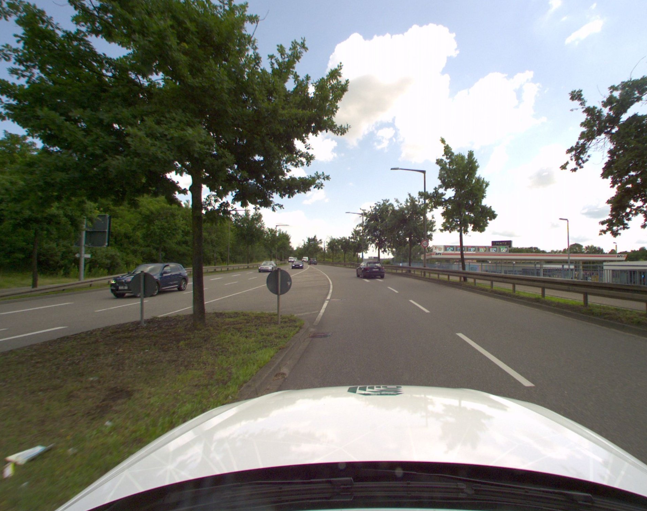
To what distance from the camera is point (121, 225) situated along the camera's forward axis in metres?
41.6

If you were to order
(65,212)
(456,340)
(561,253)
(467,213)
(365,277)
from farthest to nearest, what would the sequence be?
1. (561,253)
2. (365,277)
3. (65,212)
4. (467,213)
5. (456,340)

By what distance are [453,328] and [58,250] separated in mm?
33340

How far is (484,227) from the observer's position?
58.8 ft

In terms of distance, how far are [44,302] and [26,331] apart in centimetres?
971

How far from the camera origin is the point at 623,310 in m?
7.13

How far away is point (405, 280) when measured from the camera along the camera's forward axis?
77.0 feet

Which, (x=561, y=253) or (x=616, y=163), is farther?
(x=561, y=253)

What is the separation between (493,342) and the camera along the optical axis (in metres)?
5.80

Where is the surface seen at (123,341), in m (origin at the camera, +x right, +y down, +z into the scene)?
(-3.79, 1.65, 7.02)

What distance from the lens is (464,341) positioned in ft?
19.8

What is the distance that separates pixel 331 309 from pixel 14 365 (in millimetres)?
7373

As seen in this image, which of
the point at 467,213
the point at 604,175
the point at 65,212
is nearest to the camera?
the point at 604,175

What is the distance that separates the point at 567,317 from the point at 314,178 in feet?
24.4

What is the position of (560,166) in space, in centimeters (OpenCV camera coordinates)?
(590, -220, 748)

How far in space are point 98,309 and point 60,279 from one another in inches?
685

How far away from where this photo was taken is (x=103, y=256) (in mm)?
32279

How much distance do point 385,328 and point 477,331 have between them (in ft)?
6.78

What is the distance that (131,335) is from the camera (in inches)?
295

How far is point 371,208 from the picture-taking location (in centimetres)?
4279

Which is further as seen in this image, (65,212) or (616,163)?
(65,212)

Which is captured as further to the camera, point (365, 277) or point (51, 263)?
point (51, 263)

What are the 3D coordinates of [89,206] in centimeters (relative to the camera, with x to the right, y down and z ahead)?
(-1313, -276, 2111)
